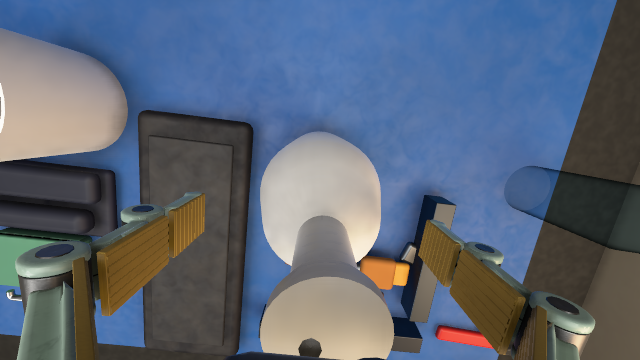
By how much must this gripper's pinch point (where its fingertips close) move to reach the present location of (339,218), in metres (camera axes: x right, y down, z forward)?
(0.018, -0.007, -0.012)

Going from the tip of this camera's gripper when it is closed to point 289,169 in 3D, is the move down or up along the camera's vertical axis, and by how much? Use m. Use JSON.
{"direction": "up", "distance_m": 0.046}

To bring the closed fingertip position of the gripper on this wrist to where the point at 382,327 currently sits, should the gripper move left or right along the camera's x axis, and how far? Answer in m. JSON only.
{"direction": "right", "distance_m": 0.030}

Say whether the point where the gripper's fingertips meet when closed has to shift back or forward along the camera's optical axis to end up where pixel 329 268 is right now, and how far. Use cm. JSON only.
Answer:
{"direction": "back", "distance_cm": 9.8}

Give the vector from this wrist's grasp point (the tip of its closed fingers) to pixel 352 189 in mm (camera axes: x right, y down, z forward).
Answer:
(31, -28, 8)

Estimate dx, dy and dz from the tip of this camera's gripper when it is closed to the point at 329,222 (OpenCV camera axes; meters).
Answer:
(0.010, -0.006, -0.027)

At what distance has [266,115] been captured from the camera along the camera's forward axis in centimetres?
50.0

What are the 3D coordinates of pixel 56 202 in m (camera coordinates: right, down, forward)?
(-0.542, 0.046, 0.511)

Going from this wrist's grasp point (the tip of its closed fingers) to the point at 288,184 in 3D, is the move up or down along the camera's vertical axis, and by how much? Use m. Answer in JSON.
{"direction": "up", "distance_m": 0.032}

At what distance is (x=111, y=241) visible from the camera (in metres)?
0.12

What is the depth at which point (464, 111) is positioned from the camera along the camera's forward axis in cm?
50.3

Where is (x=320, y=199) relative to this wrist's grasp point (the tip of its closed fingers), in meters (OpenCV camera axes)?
(0.004, -0.021, -0.006)

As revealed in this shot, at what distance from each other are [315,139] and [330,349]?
8.30 inches

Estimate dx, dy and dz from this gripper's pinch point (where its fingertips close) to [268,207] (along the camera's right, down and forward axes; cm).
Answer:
(-4.2, -1.2, 1.9)

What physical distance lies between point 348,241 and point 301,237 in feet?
0.10

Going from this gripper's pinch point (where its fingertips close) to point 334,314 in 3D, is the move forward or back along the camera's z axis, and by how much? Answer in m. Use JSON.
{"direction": "back", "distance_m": 0.100}

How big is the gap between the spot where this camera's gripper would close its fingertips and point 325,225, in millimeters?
34

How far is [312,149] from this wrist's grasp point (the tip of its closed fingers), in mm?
83

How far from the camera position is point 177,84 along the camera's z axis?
1.595 ft

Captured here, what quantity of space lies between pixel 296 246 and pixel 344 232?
35 mm
